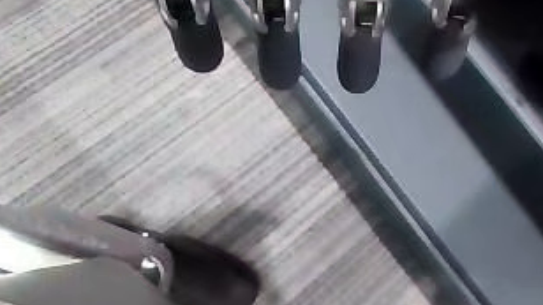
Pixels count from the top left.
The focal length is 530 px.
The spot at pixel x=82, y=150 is zero centimetres above the floor.
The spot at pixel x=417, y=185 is fourteen centimetres above the floor.
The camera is sixty centimetres above the floor.
